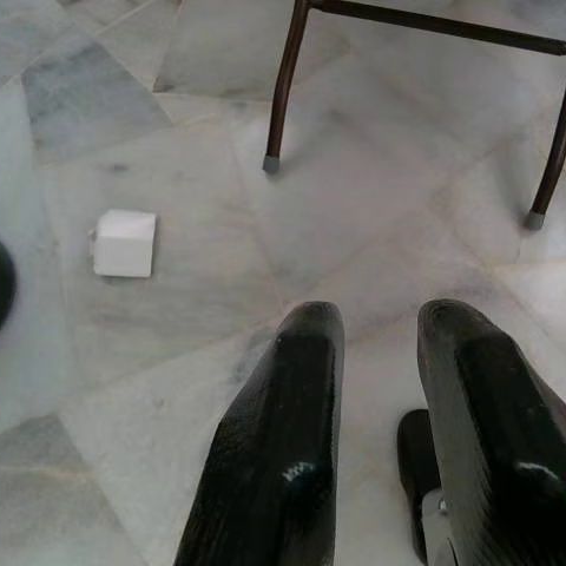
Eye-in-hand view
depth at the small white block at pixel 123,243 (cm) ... 73.2
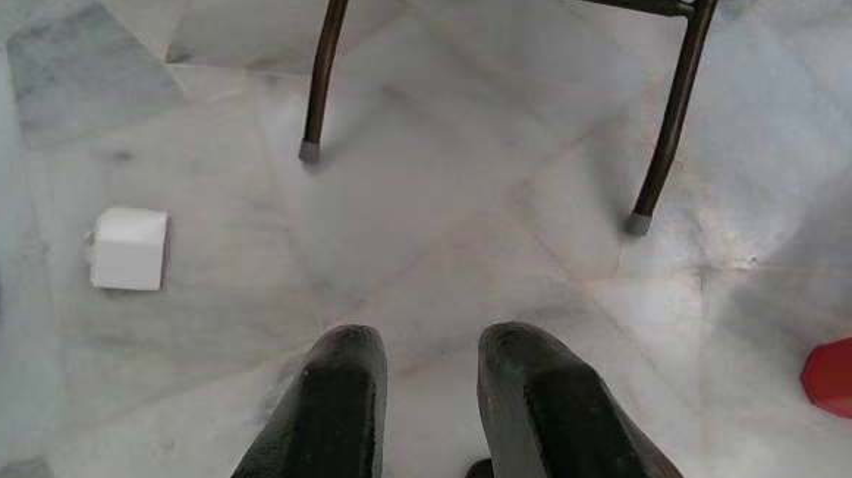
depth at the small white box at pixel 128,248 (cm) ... 74.6
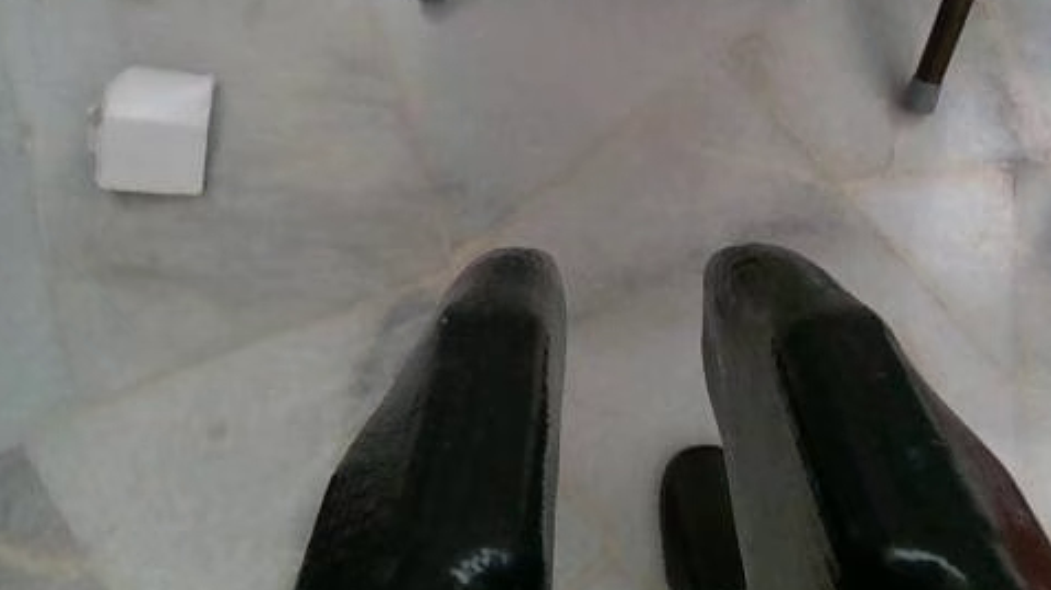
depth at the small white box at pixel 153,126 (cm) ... 73.4
